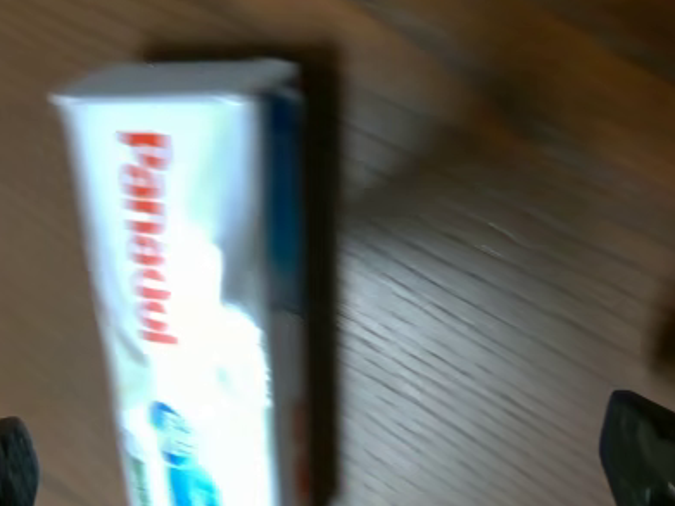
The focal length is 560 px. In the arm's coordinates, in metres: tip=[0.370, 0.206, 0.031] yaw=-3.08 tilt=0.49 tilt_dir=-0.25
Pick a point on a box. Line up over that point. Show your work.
Box: at (183, 128)
Where the gripper would land: (386, 352)
Offset right in the picture ≈ -0.034 m
Offset up in the picture ≈ 0.052 m
Picture right, in the arm's axes = (cos(yaw), sin(yaw)) = (cos(-3.08), sin(-3.08)) = (-0.998, -0.062)
Picture up, in the arm's axes = (-sin(yaw), cos(yaw)) = (0.062, -0.998)
Move = offset right × picture right + offset up × picture up = -0.034 × (-0.998, -0.062) + 0.052 × (0.062, -0.998) = (0.037, -0.050) m
New position = tip + move = (0.370, 0.206) + (0.037, -0.050) = (0.407, 0.156) m
Distance to move = √(0.037² + (-0.050)²) = 0.062 m
Lined up to begin with (within 0.02 m)? 0.062 ≥ 0.02, so no
